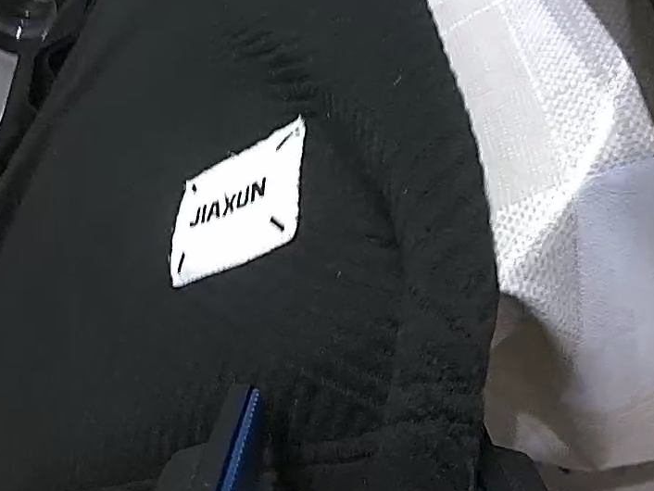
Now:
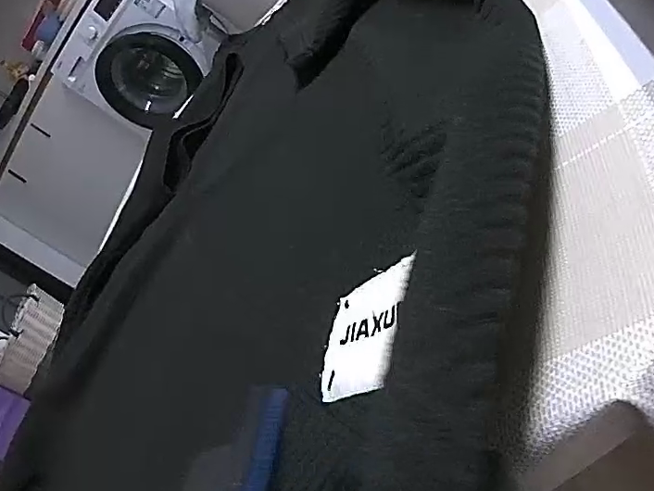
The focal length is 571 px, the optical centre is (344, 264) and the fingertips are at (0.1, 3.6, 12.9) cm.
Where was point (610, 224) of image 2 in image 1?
[478, 101]
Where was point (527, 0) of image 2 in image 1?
out of view
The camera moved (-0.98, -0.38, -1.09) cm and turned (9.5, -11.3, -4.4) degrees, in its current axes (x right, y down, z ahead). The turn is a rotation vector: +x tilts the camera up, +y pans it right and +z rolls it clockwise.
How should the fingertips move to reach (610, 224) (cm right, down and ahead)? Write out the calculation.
Match in image 1: (478, 101)
Lens distortion: too large to triangulate
Depth by eye ~ 14.2 cm
Right of the camera ~ 7.2 cm
Down from the camera ~ -1.1 cm
From the fingertips = (right, down, depth) - fingertips = (7.2, -1.1, 14.2) - (0.1, 3.6, 12.9) = (7.1, -4.7, 1.3) cm
Would the fingertips close on that exact spot? no
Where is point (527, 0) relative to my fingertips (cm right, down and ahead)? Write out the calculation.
Match in image 1: out of view, so can't triangulate
Depth by eye ~ 23.6 cm
Right of the camera ~ 8.5 cm
Down from the camera ~ -12.3 cm
From the fingertips = (right, down, depth) - fingertips = (8.5, -12.3, 23.6) - (0.1, 3.6, 12.9) = (8.4, -15.9, 10.7) cm
Would the fingertips close on that exact spot? no
